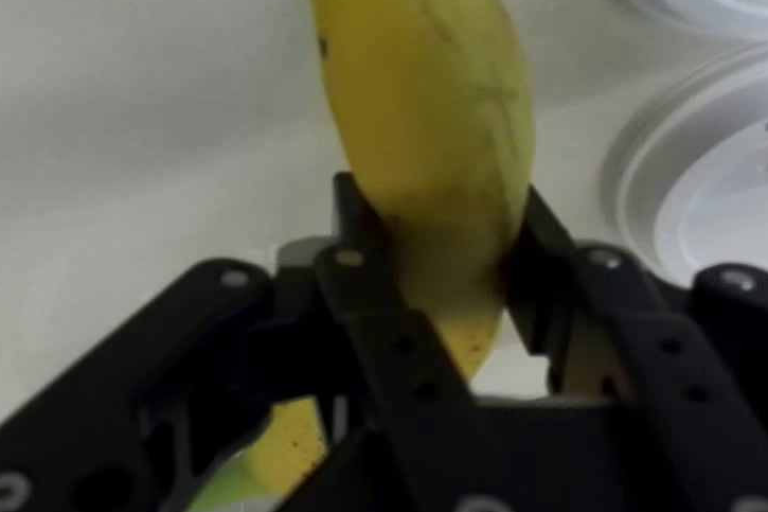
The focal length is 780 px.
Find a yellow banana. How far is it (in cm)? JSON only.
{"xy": [418, 71], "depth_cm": 12.6}
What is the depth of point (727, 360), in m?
0.115
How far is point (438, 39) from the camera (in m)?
0.123
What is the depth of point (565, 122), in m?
0.206
